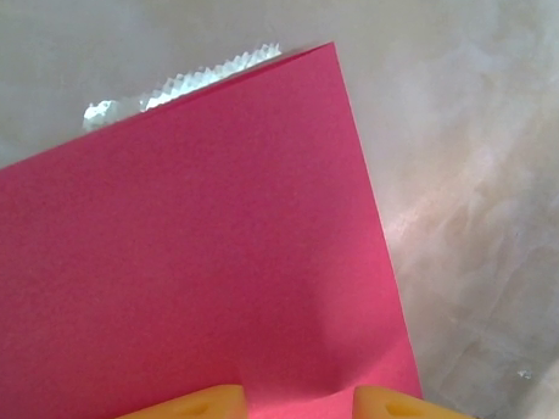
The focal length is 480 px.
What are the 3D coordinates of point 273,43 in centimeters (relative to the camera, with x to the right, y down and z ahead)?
(-0.1, -2.7, 8.0)

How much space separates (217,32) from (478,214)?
7.9 cm

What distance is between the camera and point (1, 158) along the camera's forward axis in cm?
6.3

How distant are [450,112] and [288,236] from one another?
48mm

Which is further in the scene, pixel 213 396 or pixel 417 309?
pixel 417 309

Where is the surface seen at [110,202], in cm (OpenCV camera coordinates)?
(-2.5, -0.1, 7.1)

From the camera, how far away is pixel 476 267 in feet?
0.401

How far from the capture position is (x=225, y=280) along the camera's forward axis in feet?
0.275

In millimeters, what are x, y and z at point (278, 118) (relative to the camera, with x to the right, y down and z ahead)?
(0, -15, 83)

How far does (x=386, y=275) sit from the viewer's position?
0.345 ft

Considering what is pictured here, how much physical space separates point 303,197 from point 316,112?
1.6 cm

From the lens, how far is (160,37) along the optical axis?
71 mm

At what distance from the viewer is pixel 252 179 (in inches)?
3.26

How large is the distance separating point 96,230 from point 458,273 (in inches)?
3.44

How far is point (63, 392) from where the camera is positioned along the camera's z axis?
0.241 feet

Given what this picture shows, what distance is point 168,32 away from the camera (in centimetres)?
7.1

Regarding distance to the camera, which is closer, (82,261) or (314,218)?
(82,261)

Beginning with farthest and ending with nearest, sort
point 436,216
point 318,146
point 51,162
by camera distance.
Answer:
point 436,216 → point 318,146 → point 51,162

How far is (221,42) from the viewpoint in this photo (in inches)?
2.97

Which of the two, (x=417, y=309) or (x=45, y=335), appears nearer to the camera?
(x=45, y=335)

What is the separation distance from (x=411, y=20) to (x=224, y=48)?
41 mm

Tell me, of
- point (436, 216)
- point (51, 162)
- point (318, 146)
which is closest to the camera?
point (51, 162)
